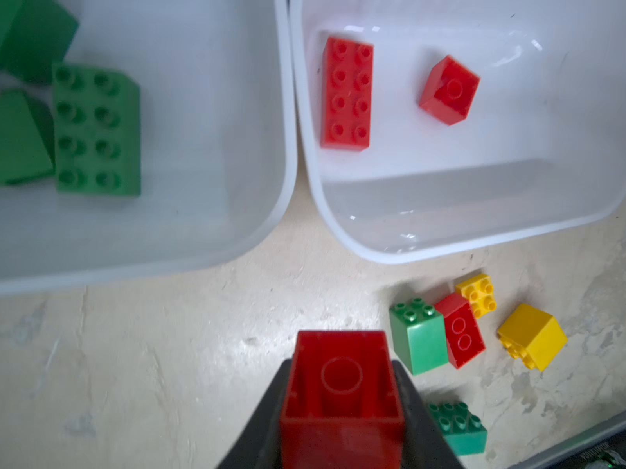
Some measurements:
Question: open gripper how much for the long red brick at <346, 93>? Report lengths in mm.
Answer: 34 millimetres

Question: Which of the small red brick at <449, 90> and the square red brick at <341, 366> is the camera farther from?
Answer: The small red brick

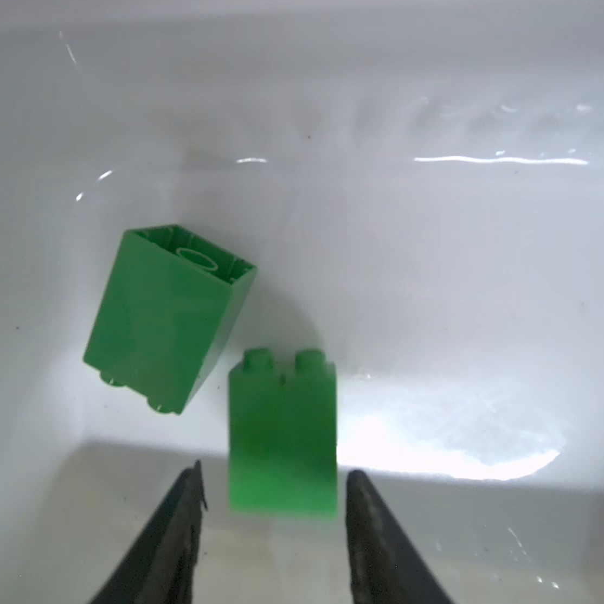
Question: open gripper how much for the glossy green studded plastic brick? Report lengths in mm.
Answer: 34 millimetres

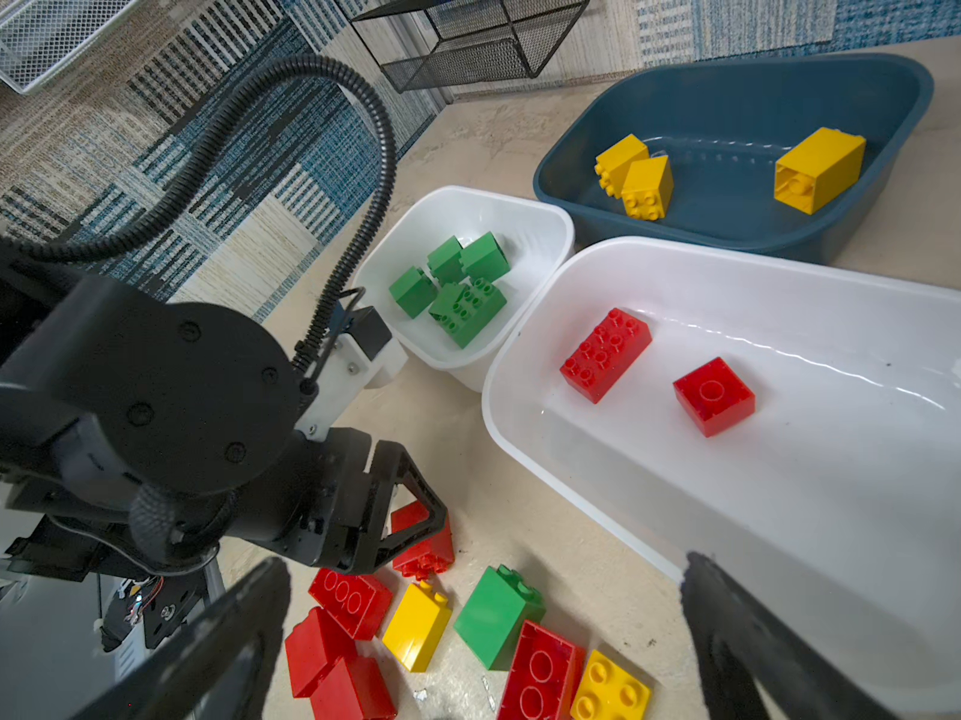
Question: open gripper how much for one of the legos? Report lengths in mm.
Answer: 37 millimetres

